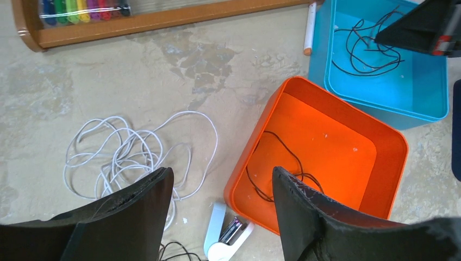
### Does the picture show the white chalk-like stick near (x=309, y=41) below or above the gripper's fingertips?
In the picture, the white chalk-like stick near (x=309, y=41) is above the gripper's fingertips.

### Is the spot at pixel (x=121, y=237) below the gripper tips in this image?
Yes.

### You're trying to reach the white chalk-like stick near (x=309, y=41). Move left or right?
Confirmed: right.

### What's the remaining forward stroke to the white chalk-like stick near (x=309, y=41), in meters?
Something like 0.272 meters.

